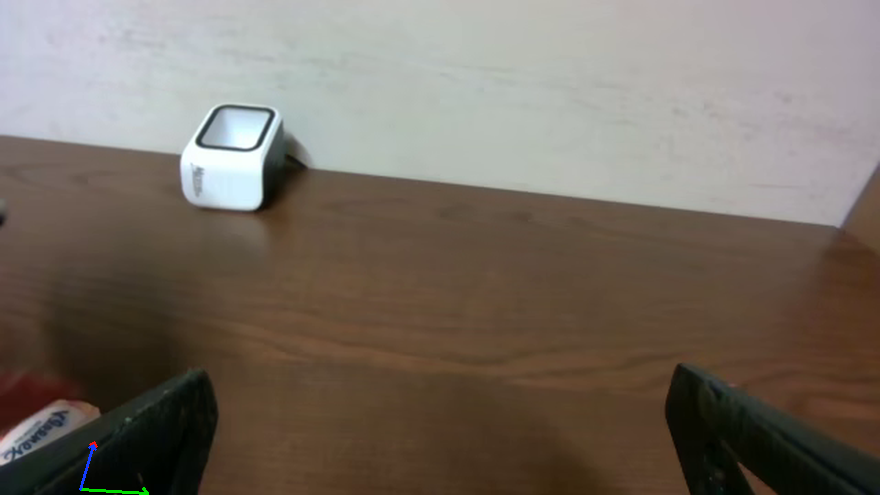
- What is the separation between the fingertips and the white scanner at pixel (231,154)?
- around 44.0 cm
